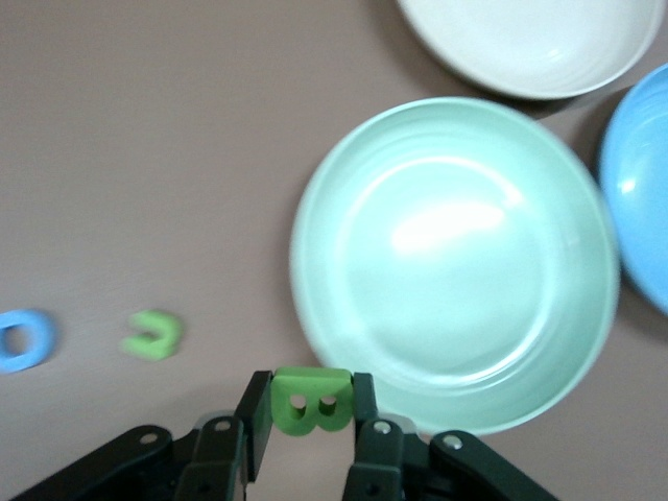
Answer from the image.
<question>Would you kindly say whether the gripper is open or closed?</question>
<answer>The gripper is partly open, with its fingers closed around a green piece.</answer>
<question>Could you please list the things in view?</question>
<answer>Three dishes, small toy letters or numbers, gripper fingers</answer>
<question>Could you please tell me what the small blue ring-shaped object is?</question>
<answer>It looks like a toy letter O or number zero.</answer>
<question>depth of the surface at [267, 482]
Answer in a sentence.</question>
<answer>The camera sees the surface at [267, 482] at a depth of 9.2in.</answer>
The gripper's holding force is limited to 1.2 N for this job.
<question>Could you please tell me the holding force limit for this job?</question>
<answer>The holding force limit is 1.2 N.</answer>
